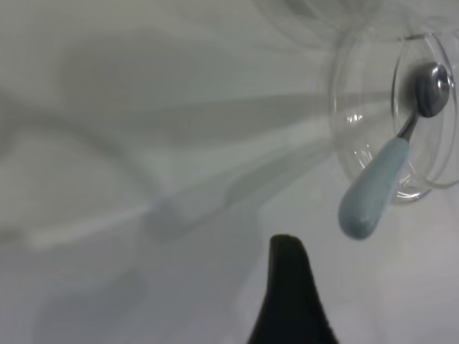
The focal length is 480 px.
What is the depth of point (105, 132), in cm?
15.3
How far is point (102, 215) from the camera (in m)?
0.15
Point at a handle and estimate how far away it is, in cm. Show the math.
Pixel: (368, 196)
Edge pixels: (358, 177), (392, 195)
Size in pixels = sqrt((392 - 358)**2 + (195 - 177)**2) = 38 px
Real size ~ 1.2 cm
Depth = focal length * real size / size in pixels = 480 * 1.2 / 38 = 15.2 cm
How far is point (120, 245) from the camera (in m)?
0.16
